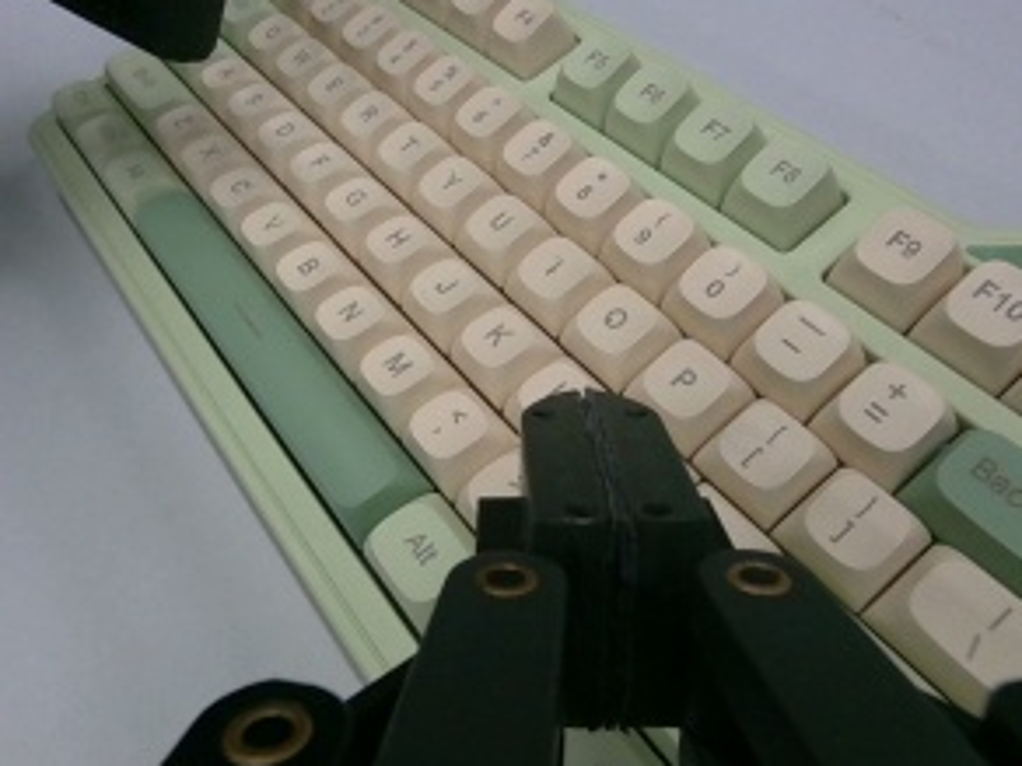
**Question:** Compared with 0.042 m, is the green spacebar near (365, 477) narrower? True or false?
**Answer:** True.

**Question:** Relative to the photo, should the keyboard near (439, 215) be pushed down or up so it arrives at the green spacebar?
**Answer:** Down.

